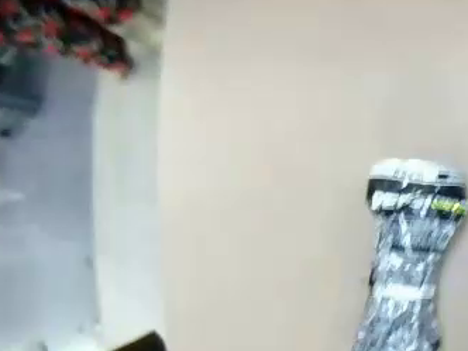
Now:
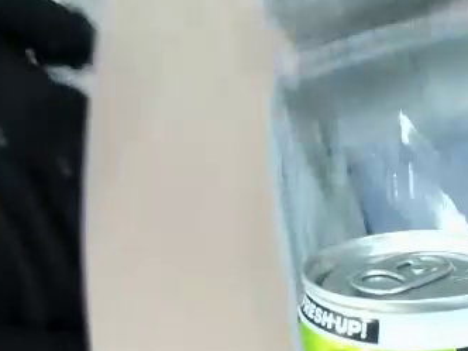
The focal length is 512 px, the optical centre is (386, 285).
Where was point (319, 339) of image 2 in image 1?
moved
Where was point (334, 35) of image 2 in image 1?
out of view
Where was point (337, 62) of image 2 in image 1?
out of view
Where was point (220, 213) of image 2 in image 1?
out of view
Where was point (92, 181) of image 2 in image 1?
out of view
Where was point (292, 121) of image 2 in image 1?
out of view
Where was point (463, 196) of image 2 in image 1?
out of view
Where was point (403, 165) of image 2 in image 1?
out of view
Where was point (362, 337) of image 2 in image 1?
moved
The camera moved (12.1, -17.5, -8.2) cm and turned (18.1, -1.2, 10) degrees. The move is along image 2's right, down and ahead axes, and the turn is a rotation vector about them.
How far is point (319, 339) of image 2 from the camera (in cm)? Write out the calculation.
In image 1: it moved, so can't triangulate
Depth ≈ 11.1 cm
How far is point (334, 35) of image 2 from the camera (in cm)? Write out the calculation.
In image 1: out of view, so can't triangulate
Depth ≈ 45.0 cm
